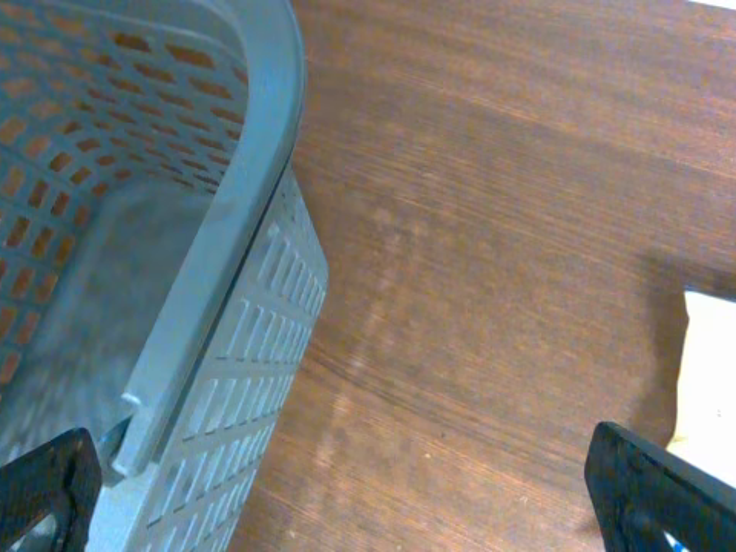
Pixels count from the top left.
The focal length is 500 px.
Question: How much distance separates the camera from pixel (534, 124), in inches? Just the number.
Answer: 17.4

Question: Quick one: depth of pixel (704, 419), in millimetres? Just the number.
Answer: 366

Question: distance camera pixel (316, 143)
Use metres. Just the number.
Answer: 0.469

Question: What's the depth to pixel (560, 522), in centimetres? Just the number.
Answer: 36.8

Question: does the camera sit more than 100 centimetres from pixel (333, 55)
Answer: No

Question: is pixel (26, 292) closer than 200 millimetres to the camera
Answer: No

